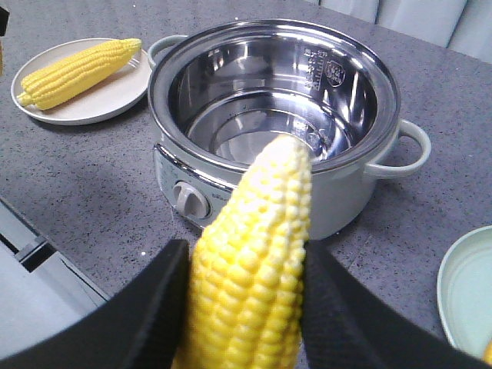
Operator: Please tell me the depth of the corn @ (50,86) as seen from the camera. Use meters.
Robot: approximately 0.512 meters
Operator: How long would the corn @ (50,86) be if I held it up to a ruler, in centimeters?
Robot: approximately 18.5 centimeters
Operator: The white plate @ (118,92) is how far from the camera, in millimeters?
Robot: approximately 566 millimeters
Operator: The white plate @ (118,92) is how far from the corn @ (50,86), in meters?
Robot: approximately 0.090 meters
